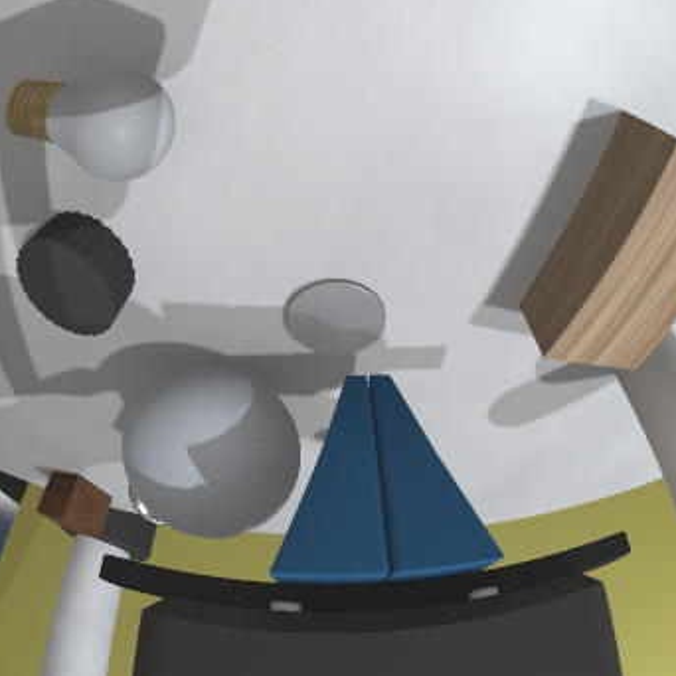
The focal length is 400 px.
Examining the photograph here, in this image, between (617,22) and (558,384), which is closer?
(617,22)

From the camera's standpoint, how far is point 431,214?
3.17 inches

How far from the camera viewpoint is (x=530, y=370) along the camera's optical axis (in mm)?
120

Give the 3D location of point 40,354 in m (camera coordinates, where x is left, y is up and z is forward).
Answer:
(0.112, -0.012, 0.122)

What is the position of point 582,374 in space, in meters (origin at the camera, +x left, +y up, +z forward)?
(-0.086, -0.017, 0.123)

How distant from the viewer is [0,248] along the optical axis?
0.087 m

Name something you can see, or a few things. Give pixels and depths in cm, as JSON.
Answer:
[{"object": "block", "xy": [633, 250], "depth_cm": 6.4}, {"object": "bulb", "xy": [210, 451], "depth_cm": 8.3}, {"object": "cap", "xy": [76, 273], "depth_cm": 7.7}, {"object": "coin", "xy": [337, 317], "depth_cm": 9.9}]

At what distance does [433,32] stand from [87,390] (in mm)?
161

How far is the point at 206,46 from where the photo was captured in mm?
55

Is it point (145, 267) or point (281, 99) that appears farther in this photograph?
point (145, 267)

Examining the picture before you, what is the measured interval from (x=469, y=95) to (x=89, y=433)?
0.652 feet

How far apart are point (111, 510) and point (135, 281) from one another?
0.943ft

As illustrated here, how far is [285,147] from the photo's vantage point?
7.0cm

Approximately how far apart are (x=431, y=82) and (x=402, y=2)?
0.053 ft

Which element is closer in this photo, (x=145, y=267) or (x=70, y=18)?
(x=70, y=18)

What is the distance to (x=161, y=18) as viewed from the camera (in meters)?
0.050

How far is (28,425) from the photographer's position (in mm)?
170

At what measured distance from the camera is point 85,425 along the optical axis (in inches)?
6.18
